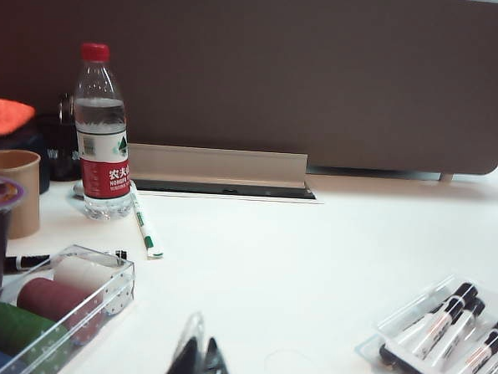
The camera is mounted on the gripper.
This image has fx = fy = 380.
(1) How far left or right of the fingertips is the green-and-white pen near column 144, row 226? Tell me briefly.
Solution: Around 119 mm to the left.
(2) What depth does the camera see the box near column 398, row 317 at? Tell me briefly.
Solution: 372 mm, roughly.
(3) How far is the paper cup near column 13, row 187 from where the fingertips are? Tell me briefly.
Solution: Looks like 303 mm.
(4) What forward advance puts the fingertips level with the green-and-white pen near column 144, row 226? Tell me briefly.
Solution: Approximately 364 mm.
